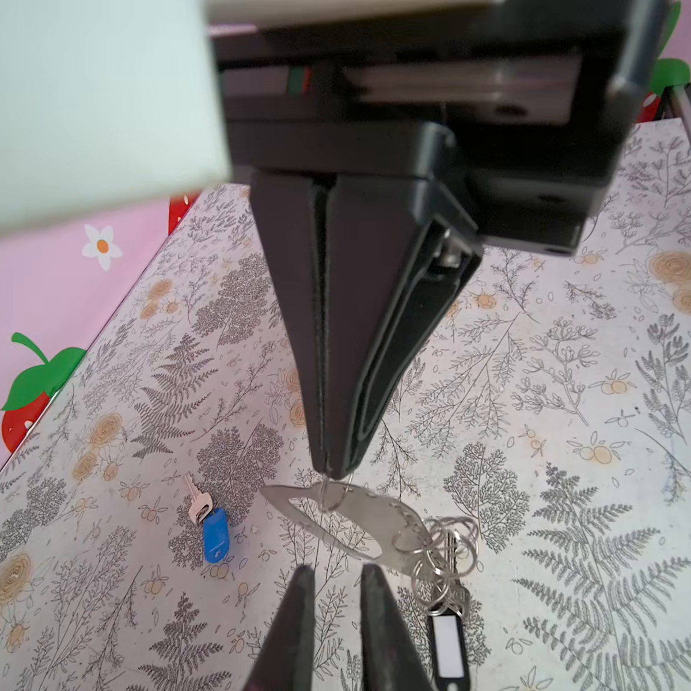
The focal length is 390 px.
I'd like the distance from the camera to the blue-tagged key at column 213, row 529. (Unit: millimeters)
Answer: 325
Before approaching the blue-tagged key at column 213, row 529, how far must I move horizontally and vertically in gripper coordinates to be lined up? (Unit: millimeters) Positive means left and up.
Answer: (103, -175)
